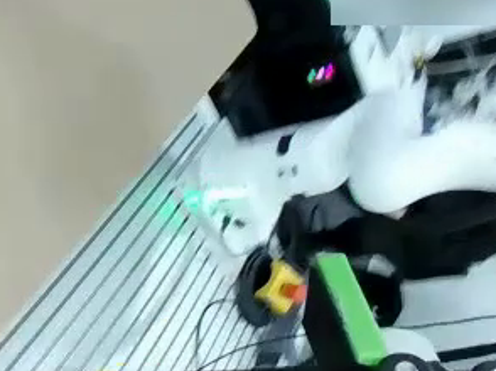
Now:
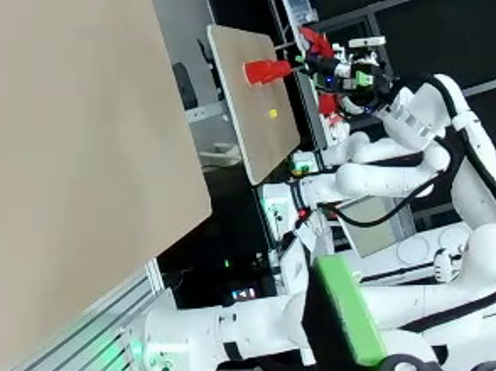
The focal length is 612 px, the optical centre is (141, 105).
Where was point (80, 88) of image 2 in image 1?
out of view
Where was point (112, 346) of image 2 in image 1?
[167, 202]
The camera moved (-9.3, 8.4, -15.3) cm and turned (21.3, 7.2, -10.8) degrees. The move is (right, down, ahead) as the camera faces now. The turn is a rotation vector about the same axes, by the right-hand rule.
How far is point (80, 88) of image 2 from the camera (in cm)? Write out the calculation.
Same point in image 1: out of view, so can't triangulate
Depth by eye ≈ 91.9 cm
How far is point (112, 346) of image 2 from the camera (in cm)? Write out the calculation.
Same point in image 1: (167, 202)
Lens distortion: too large to triangulate
Depth by eye ≈ 103.8 cm
